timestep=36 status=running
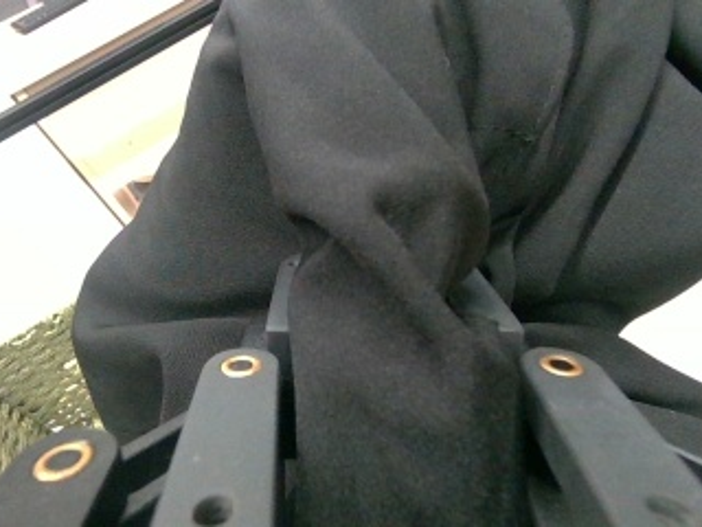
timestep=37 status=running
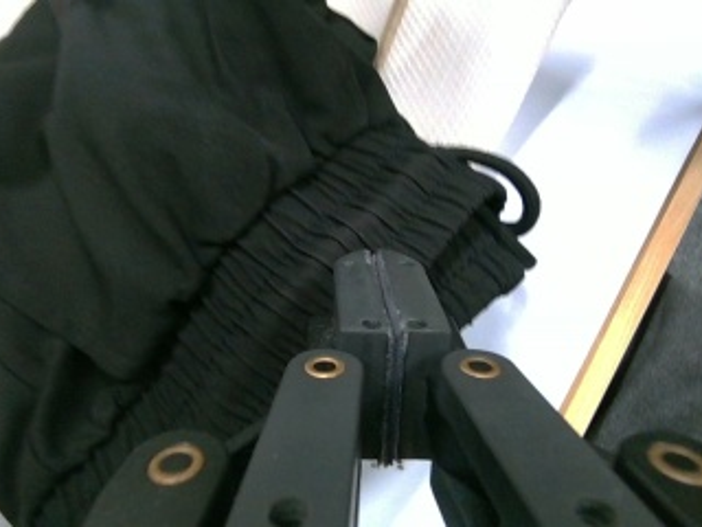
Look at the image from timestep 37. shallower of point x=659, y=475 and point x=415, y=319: point x=659, y=475
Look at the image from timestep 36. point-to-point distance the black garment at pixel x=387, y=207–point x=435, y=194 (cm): 1
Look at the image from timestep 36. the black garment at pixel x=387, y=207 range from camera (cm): 8
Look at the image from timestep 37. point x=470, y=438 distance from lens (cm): 6
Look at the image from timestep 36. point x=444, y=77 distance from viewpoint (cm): 9
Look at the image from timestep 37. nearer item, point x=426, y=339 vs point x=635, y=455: point x=635, y=455
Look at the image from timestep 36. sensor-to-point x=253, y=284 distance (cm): 12
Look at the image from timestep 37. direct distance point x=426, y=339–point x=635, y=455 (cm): 3
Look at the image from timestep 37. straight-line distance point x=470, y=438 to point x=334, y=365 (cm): 2
